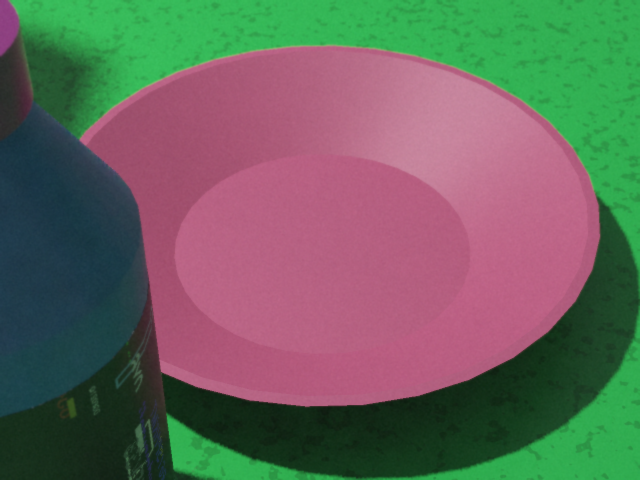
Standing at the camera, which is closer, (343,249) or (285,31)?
(343,249)

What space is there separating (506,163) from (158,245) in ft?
0.331

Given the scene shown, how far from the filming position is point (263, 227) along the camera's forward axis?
34.0 centimetres

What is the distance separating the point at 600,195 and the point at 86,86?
16.8 cm

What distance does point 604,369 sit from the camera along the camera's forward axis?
12.06 inches

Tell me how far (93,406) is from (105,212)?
0.033m

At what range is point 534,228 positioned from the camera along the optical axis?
326mm

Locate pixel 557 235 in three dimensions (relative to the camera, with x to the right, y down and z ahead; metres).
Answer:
(0.062, -0.001, 0.318)

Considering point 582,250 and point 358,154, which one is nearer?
point 582,250

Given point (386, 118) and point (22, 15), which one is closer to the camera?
point (386, 118)

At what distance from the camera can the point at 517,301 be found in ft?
0.996

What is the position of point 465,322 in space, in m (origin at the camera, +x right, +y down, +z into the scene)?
(0.037, 0.021, 0.306)

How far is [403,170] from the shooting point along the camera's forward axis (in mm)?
359

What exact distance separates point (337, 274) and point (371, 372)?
4.5 cm

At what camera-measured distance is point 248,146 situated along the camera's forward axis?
363 mm

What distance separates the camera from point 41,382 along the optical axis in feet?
0.631

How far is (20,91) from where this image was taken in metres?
0.181
